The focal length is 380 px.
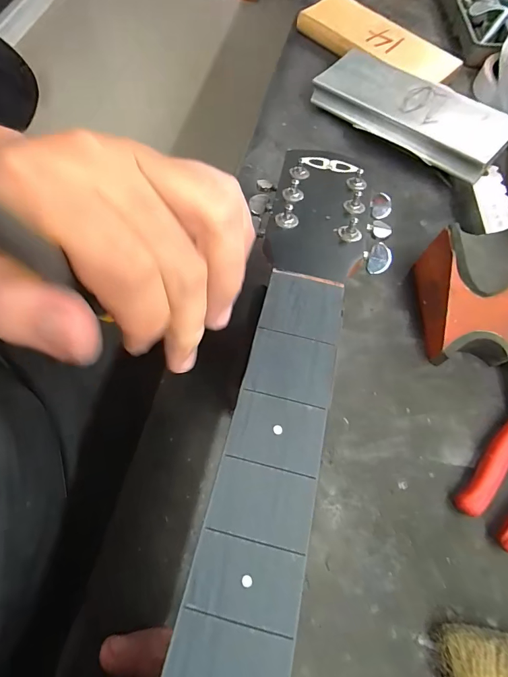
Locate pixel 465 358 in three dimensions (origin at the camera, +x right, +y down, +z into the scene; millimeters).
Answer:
(182, 17, 328)

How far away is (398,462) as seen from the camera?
0.295 m

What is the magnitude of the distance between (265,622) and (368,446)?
16.7 centimetres

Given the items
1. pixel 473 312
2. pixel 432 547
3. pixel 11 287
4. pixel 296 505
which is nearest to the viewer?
pixel 11 287

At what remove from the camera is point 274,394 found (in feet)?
0.621

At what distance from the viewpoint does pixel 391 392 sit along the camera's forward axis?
31.3 cm

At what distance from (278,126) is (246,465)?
0.389 m

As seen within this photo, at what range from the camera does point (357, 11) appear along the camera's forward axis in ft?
1.523

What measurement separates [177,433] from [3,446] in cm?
13.5

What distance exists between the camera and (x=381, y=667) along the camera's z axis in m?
0.249

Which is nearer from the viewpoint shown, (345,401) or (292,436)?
(292,436)

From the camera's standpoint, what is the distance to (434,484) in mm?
290

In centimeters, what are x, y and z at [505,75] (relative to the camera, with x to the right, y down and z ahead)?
(28.5, -29.9, 41.8)

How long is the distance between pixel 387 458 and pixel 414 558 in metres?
0.066

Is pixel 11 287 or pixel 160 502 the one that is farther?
pixel 160 502

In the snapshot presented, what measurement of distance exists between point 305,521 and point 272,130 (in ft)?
1.325

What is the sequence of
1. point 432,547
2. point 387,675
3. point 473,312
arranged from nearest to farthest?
point 387,675 → point 432,547 → point 473,312

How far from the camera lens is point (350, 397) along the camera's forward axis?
0.310m

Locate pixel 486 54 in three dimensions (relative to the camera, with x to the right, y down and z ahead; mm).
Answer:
(284, -348, 449)

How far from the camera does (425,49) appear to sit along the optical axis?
1.457 ft

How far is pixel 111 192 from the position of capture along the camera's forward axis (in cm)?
12.8

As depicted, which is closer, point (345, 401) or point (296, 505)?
point (296, 505)

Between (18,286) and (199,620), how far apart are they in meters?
0.143
